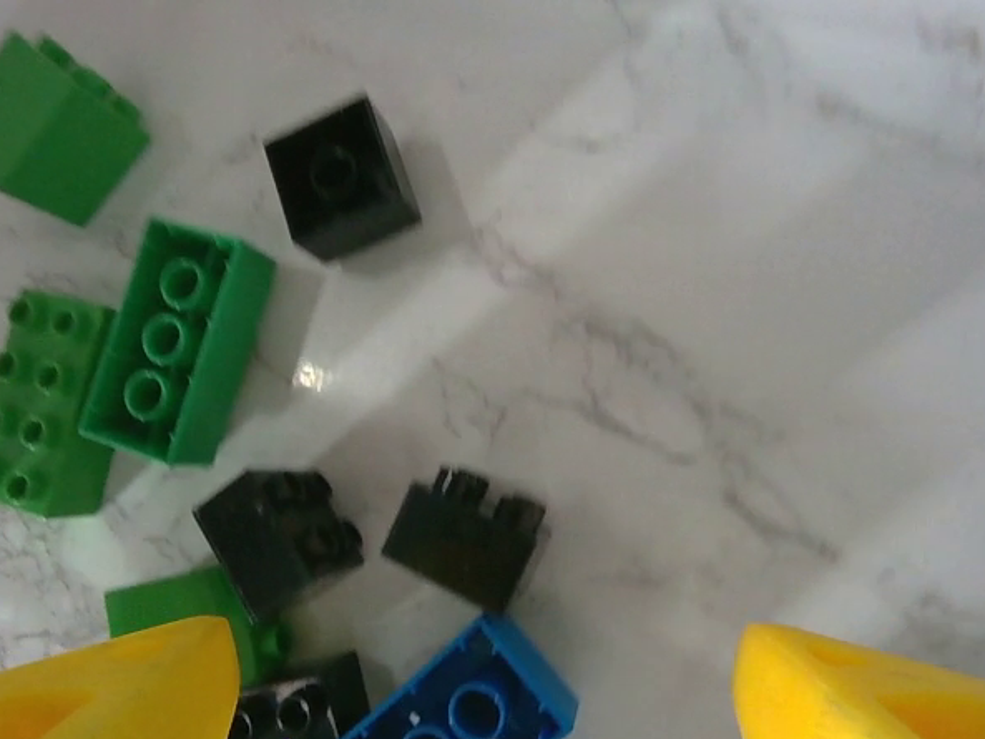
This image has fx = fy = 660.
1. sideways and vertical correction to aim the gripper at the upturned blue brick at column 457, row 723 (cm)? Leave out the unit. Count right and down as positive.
(-0.6, 5.6)
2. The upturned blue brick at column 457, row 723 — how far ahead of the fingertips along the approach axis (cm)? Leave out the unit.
3.4
